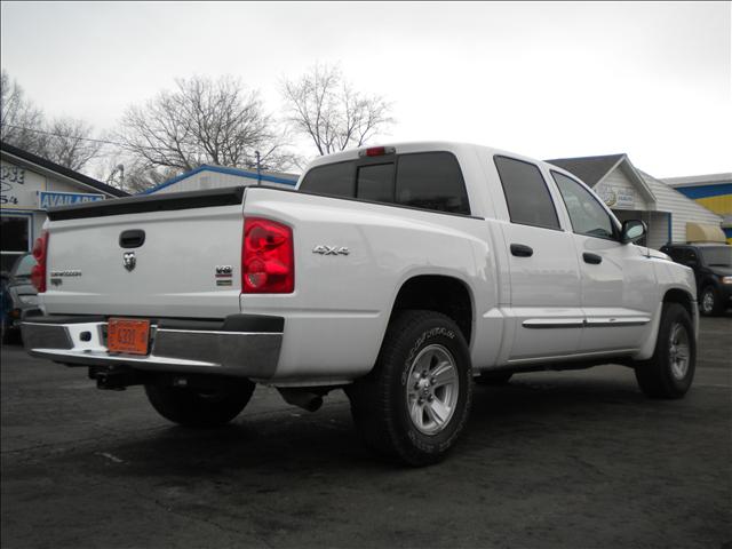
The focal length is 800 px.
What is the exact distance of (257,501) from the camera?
12.7 feet

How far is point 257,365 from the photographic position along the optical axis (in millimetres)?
3684

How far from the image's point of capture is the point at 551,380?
849 cm

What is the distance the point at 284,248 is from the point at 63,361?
1.63 meters

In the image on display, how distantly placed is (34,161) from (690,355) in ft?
59.1

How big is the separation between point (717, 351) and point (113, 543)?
9713 millimetres

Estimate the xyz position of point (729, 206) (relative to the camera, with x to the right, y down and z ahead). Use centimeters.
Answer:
(246, -46, 540)

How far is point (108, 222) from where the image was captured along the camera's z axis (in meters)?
4.42

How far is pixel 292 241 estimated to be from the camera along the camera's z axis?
3.75 meters

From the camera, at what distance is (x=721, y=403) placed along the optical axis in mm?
6703

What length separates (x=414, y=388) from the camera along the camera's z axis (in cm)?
445

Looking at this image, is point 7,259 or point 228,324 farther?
point 7,259

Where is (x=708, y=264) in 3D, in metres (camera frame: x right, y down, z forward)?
(5.58, -0.16, 12.96)

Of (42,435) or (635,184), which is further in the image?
(635,184)

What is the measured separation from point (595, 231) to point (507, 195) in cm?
118

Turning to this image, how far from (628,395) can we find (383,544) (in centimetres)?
460

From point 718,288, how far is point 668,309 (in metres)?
8.00

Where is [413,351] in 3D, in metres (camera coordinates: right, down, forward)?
(0.26, 0.42, 4.34)

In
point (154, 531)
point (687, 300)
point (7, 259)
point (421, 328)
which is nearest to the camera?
point (154, 531)

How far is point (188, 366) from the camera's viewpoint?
3.84 m

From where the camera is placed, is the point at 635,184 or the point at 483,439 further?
the point at 635,184

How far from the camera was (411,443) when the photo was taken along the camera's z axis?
4250 mm

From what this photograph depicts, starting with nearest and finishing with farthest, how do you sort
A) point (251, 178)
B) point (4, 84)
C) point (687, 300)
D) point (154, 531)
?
1. point (154, 531)
2. point (687, 300)
3. point (251, 178)
4. point (4, 84)
